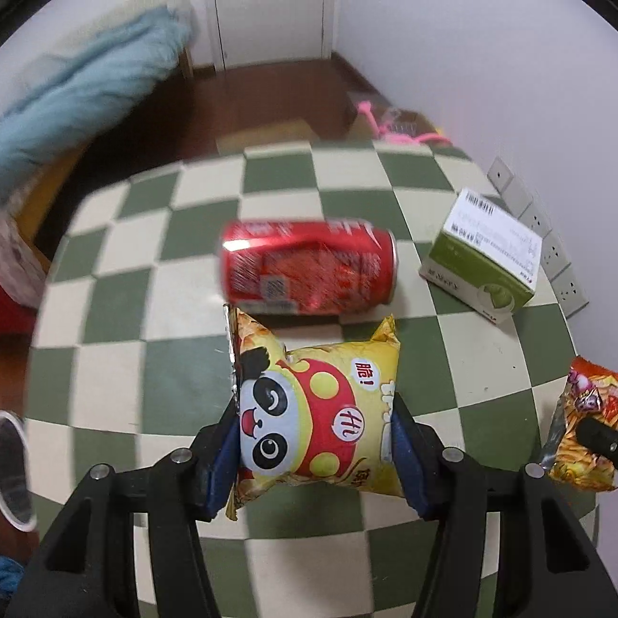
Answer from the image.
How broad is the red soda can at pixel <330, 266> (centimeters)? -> 6.1 centimeters
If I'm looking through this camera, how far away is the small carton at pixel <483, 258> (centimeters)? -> 18.5 centimeters
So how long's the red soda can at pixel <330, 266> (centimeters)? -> 11.3 centimeters
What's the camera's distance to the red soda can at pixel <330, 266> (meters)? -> 0.179 meters
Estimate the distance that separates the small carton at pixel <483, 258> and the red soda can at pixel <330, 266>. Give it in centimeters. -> 11.5 centimeters
